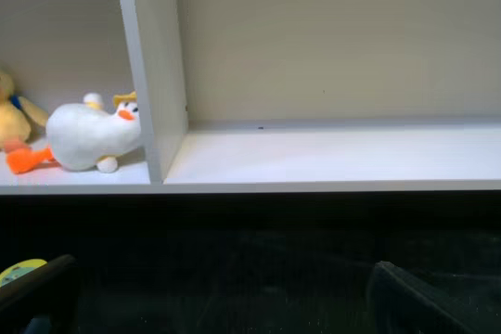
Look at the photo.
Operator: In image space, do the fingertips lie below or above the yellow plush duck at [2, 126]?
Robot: below
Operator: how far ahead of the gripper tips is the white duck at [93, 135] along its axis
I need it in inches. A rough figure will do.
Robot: 9 in
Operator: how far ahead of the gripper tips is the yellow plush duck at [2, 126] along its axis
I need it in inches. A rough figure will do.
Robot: 12 in
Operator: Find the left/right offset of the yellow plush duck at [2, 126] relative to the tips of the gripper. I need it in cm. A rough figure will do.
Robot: 30 cm to the left
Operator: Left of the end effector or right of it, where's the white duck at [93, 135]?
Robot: left
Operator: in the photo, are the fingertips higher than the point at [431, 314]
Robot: yes
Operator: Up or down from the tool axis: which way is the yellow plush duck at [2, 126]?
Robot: down
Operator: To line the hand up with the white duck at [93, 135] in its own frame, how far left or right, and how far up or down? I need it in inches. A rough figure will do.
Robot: 6 in to the left, 2 in down
